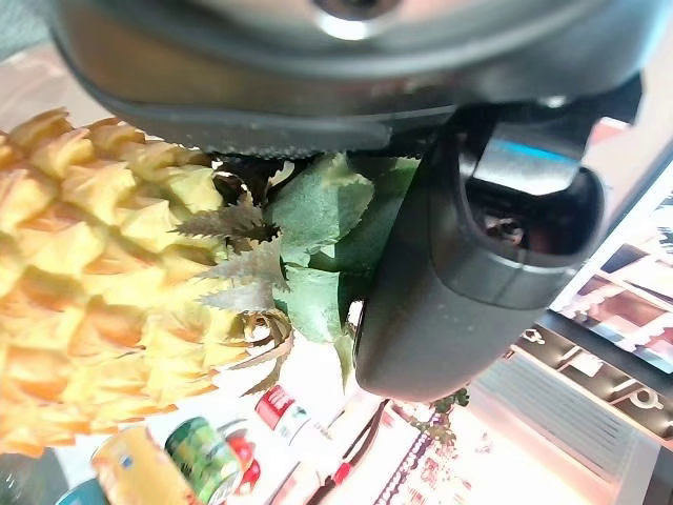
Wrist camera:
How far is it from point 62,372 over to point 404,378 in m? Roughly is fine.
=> approx. 0.09 m
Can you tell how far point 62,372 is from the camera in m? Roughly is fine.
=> approx. 0.09 m
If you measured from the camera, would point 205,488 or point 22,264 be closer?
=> point 22,264
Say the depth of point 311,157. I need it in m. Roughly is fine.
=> approx. 0.07 m
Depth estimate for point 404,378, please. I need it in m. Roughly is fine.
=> approx. 0.08 m
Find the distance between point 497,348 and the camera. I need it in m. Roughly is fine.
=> approx. 0.07 m
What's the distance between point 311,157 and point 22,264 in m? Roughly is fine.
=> approx. 0.08 m
